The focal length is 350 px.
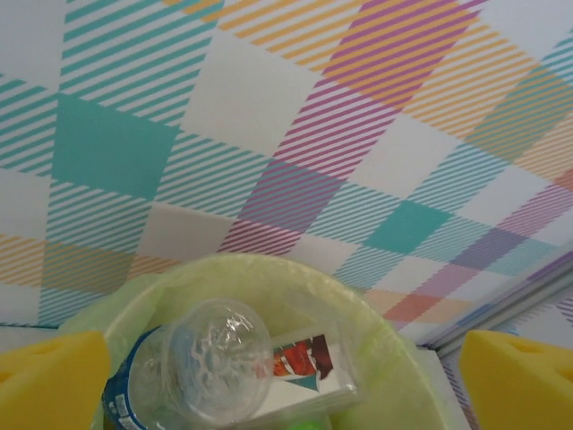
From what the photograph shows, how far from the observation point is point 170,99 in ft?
0.891

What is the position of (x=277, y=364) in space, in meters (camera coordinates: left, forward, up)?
(0.003, 0.250, -0.106)

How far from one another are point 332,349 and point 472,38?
264 mm

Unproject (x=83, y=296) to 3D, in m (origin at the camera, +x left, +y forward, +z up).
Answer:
(0.245, 0.433, -0.099)

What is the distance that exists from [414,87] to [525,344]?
267 mm

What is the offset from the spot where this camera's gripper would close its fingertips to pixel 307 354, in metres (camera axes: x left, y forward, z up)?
(-0.018, 0.154, -0.062)

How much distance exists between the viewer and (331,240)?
0.442 metres

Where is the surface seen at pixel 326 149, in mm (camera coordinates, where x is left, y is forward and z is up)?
(-43, 334, 63)

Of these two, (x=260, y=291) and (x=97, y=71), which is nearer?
(x=97, y=71)

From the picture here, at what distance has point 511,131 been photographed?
35.8 centimetres

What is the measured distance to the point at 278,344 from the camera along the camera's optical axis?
10.14 inches

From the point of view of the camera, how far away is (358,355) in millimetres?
315

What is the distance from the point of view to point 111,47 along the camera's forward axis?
237mm

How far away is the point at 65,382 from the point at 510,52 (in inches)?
14.43

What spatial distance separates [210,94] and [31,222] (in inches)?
8.68

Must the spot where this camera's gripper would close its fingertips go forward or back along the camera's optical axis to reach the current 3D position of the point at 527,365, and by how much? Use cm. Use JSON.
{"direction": "back", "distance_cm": 2.4}

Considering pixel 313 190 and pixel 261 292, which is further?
pixel 313 190

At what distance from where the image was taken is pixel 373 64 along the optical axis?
0.914 ft

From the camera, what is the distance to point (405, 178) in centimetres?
38.2

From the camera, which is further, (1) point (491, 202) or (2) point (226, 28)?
(1) point (491, 202)

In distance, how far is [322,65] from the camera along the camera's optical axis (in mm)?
272

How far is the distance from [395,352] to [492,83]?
0.253 m

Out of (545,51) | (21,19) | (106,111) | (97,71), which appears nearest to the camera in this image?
(21,19)

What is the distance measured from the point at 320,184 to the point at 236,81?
0.142m

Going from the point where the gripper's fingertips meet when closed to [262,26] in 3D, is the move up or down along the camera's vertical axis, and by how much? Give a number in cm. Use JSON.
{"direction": "up", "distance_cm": 16.8}

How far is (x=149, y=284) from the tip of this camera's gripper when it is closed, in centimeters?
16.2

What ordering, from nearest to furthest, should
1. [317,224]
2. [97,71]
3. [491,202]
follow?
[97,71] → [317,224] → [491,202]
